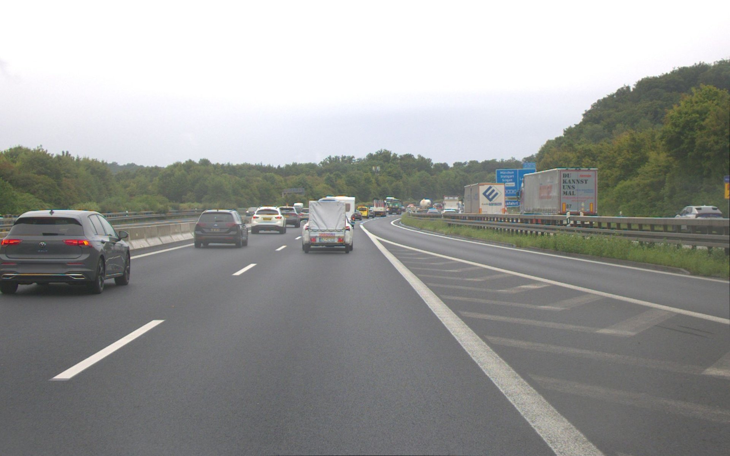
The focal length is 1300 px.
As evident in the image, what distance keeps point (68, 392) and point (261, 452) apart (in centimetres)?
299

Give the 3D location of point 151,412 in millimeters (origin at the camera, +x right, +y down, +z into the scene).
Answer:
(-1558, 1382, 9603)

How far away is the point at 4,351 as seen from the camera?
44.8 feet

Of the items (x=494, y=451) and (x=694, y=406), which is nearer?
(x=494, y=451)

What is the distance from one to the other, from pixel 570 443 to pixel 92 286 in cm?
1429

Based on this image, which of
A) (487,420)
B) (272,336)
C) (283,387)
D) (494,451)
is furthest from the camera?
(272,336)

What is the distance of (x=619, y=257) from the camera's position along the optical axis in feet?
132

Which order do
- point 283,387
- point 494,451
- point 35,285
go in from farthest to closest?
point 35,285 > point 283,387 > point 494,451

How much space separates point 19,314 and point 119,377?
718 cm

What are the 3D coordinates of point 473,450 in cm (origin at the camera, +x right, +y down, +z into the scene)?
(70, 143, 829)

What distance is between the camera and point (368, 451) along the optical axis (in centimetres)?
812

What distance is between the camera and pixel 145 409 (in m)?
9.80

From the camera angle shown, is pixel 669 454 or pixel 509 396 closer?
pixel 669 454

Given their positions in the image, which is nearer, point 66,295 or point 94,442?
point 94,442

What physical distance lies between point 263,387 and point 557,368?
3.14 meters

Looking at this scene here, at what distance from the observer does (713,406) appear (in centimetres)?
1019

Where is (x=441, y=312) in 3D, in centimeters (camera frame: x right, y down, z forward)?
(117, 130, 1913)

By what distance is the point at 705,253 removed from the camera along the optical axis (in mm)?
33068

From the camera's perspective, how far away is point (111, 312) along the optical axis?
61.1ft

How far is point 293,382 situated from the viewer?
1128 centimetres

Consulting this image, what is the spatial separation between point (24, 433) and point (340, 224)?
3480 centimetres

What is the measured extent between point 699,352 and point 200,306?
8549 mm

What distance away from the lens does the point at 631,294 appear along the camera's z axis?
2339 cm
